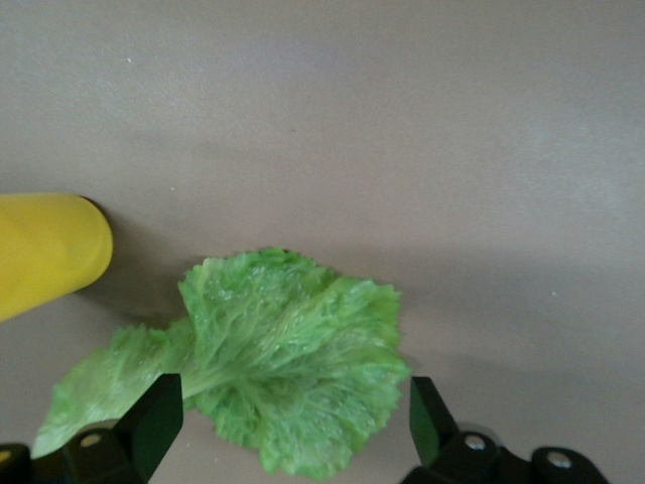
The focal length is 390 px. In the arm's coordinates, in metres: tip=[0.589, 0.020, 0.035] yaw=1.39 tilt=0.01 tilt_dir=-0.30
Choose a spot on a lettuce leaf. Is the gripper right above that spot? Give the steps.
Lettuce leaf: pixel (271, 352)
Spot straight below the gripper: (301, 366)
Error right in the picture ≈ -0.014 m
Error up in the picture ≈ 0.008 m
Picture right, in the arm's axes = (cos(yaw), sin(yaw)) = (cos(1.39), sin(1.39)) = (0.180, 0.984)
Picture up, in the arm's axes = (-sin(yaw), cos(yaw)) = (-0.984, 0.180)
Move = error right · picture right + error up · picture up = -0.014 · (0.180, 0.984) + 0.008 · (-0.984, 0.180) = (-0.010, -0.012) m
Goal = tip + move = (0.589, 0.020) + (-0.010, -0.012) = (0.579, 0.008) m
Distance to move = √((-0.010)² + (-0.012)²) = 0.016 m
Lined up (within 0.02 m)? 0.016 < 0.02, so yes
